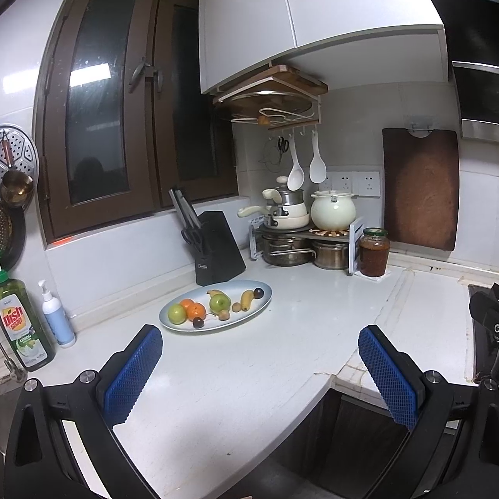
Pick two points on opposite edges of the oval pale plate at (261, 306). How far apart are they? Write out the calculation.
True span ≈ 30.2 cm
Edges: (159, 319), (271, 294)
Span in the image = √((271 - 159)² + (319 - 294)²) = 115 px
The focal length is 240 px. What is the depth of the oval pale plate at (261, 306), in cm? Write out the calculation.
Distance from the camera = focal length × true span / span in the image = 240 × 30.2 / 115 = 63.0 cm
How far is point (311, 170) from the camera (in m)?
0.784
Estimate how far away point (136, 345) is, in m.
0.086
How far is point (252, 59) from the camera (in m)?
0.499
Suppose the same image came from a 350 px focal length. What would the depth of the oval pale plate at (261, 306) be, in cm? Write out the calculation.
Distance from the camera = focal length × true span / span in the image = 350 × 30.2 / 115 = 91.9 cm
